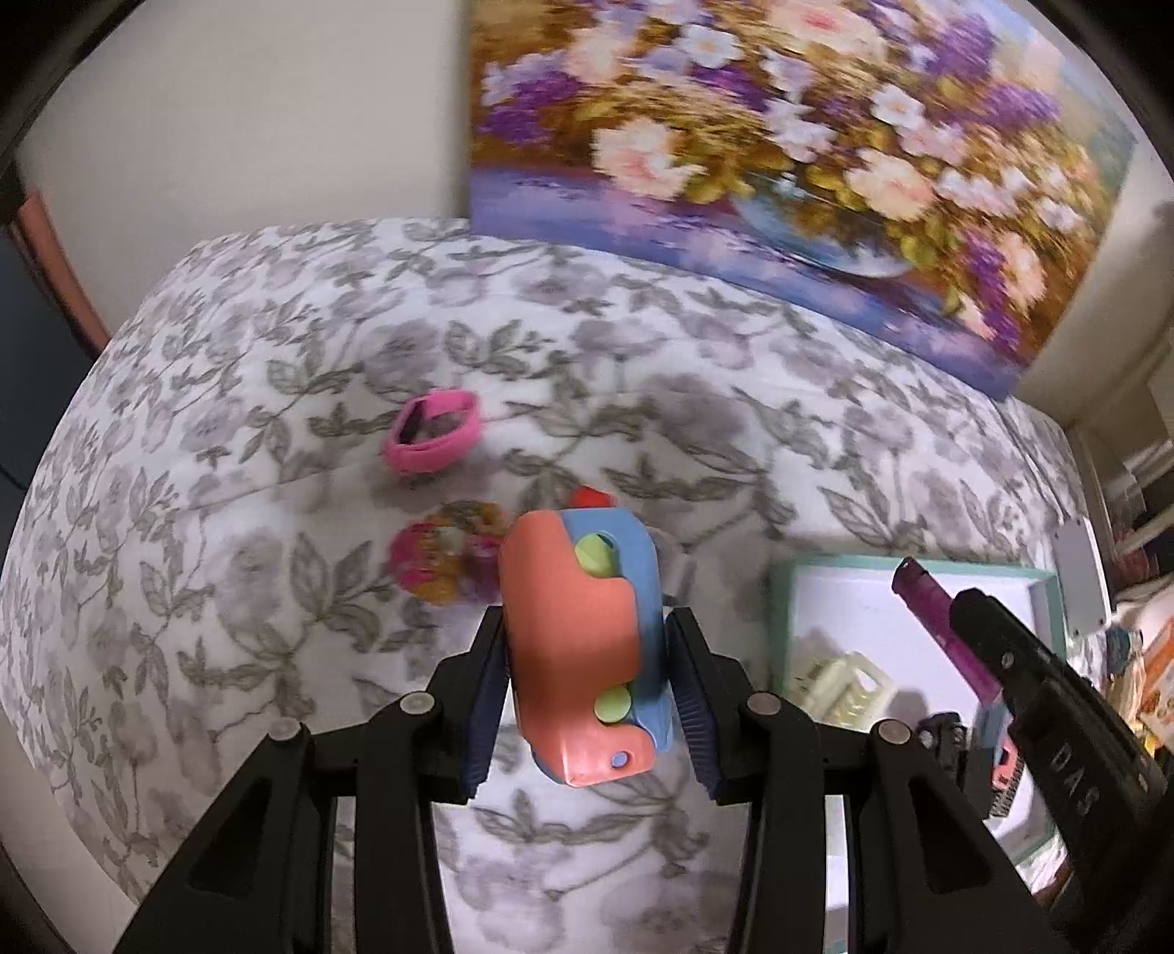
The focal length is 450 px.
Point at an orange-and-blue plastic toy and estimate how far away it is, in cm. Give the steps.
Location: (580, 584)
Opposite edges: (509, 654), (664, 636)
Apparent size = √((664 - 509)² + (654 - 636)²) = 156 px
True size ≈ 3.8 cm
Distance = focal length · true size / apparent size = 450 · 3.8 / 156 = 11.0 cm
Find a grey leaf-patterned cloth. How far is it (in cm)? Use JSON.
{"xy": [258, 541], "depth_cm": 22.2}
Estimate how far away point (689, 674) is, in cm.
9.1
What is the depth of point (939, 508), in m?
0.262
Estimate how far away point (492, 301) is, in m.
0.316
